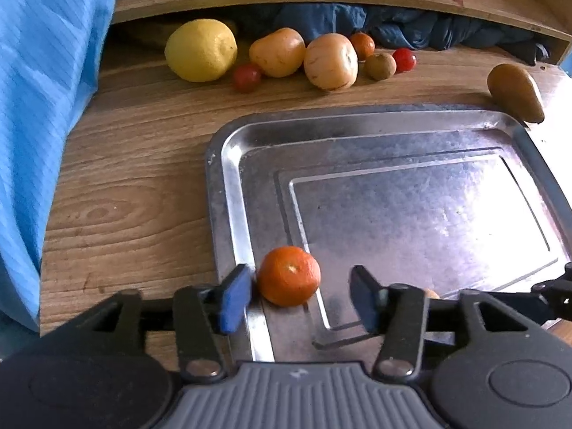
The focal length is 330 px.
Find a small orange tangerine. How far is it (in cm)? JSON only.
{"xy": [289, 276], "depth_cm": 15.6}
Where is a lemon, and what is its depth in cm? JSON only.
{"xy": [200, 50], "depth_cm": 22.4}
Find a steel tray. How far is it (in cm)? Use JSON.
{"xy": [226, 161], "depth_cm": 20.5}
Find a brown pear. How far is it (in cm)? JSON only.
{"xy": [516, 99], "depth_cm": 26.7}
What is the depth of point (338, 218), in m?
0.206
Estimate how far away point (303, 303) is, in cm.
16.3
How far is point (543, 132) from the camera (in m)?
0.286
